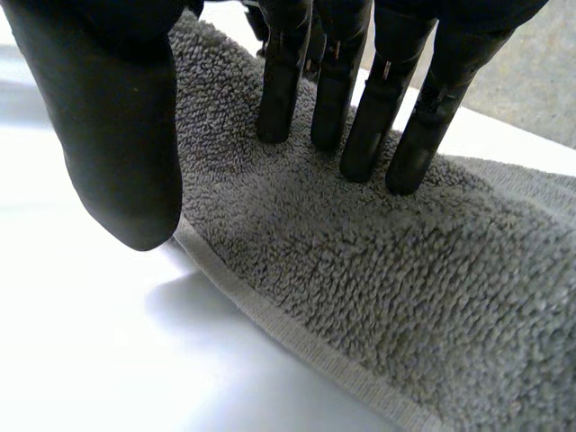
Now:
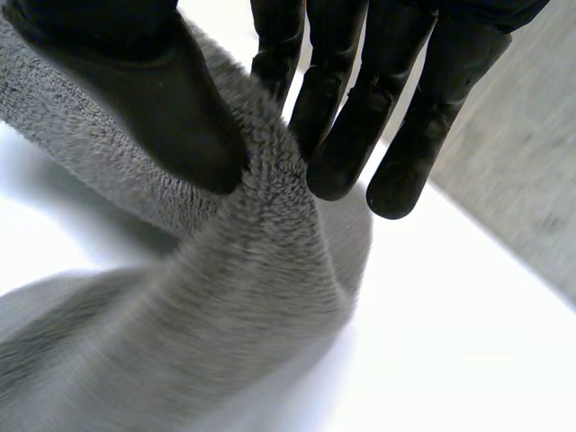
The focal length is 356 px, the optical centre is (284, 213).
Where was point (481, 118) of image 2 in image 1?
out of view
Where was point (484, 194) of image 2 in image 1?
out of view
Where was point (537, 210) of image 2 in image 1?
out of view
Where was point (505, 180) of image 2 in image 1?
out of view
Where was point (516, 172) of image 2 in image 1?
out of view
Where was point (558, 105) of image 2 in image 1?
out of view
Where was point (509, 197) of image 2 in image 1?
out of view
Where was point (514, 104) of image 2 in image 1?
out of view
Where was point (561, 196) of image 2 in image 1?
out of view
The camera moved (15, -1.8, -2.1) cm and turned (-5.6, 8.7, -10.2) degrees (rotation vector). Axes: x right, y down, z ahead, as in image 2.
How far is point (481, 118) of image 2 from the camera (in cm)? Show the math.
Same point in image 1: out of view, so can't triangulate
Depth ≈ 58.9 cm
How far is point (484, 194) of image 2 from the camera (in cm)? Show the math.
Same point in image 1: out of view, so can't triangulate
Depth ≈ 59.6 cm
